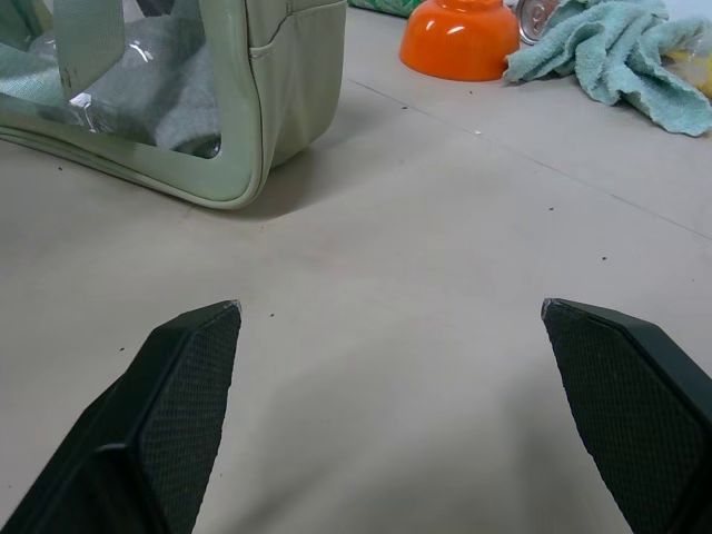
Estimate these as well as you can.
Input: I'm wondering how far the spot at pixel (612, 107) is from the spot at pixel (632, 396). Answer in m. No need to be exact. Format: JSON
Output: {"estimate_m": 0.35}
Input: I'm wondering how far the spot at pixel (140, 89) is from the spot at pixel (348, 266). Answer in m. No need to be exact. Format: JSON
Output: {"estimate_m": 0.12}
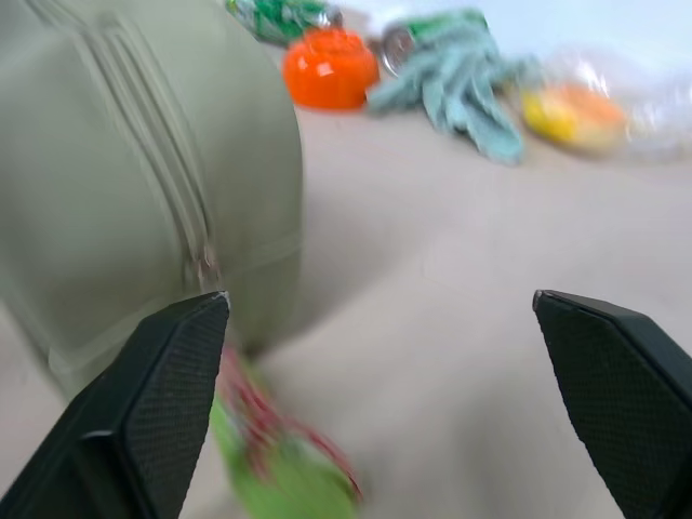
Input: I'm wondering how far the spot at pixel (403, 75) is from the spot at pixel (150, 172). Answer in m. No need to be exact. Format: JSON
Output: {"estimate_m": 0.37}
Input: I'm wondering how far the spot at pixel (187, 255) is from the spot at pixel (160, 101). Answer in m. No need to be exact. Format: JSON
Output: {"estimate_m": 0.05}
